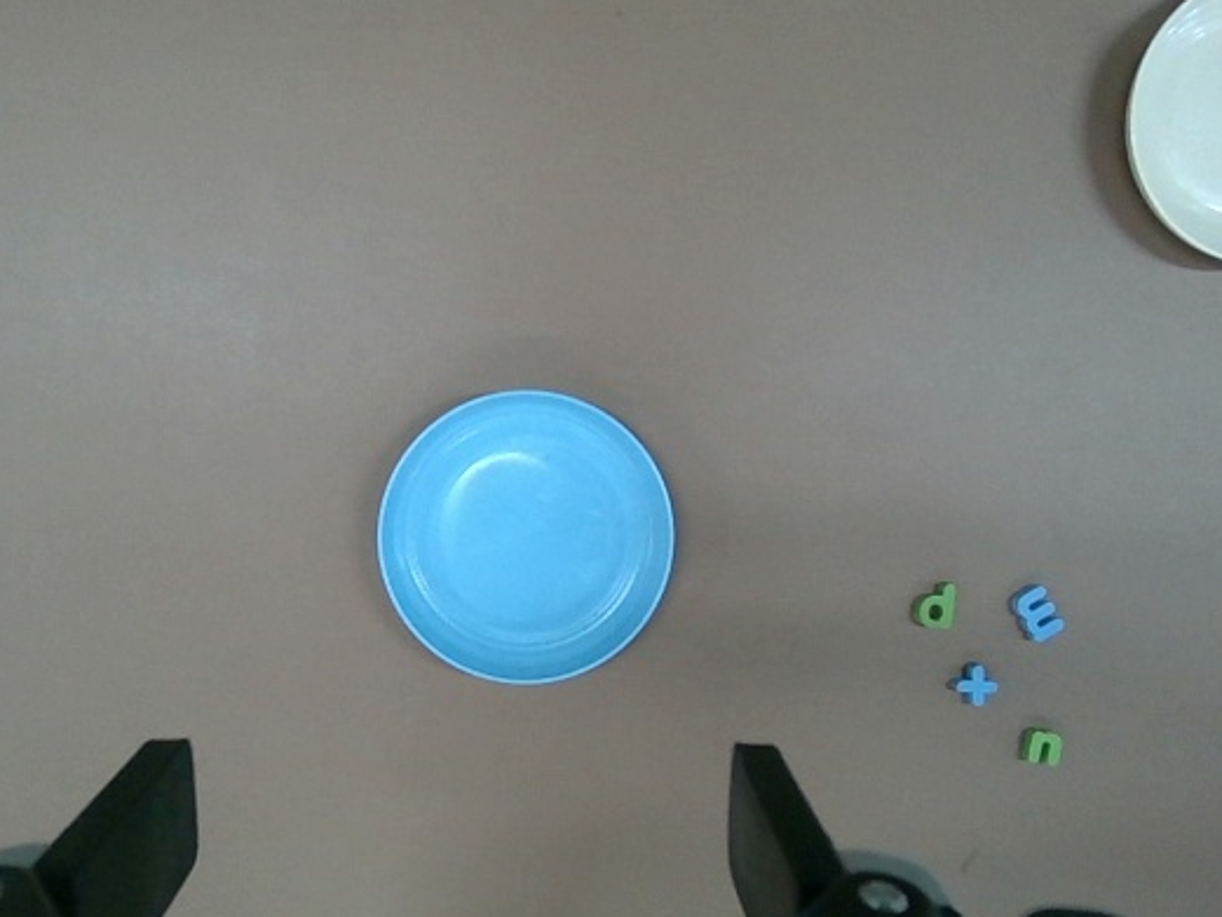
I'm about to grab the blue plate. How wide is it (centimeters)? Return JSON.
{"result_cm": 20}

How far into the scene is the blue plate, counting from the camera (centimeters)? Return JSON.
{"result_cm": 63}

